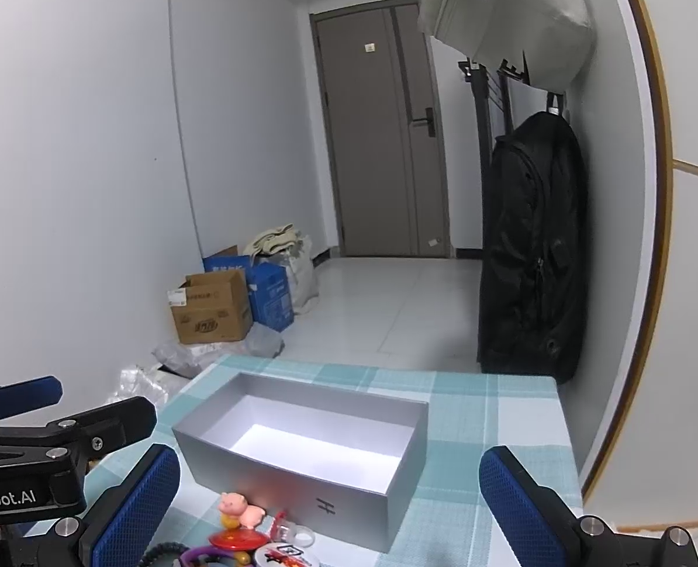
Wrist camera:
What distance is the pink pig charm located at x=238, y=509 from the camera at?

The depth is 209 millimetres.

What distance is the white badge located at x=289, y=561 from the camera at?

The depth is 169 millimetres.

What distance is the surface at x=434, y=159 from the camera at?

The depth is 2346 millimetres.

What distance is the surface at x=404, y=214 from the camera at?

The depth is 2551 millimetres.

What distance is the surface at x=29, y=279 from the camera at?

The depth is 720 millimetres.

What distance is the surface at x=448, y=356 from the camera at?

The depth is 1251 millimetres.

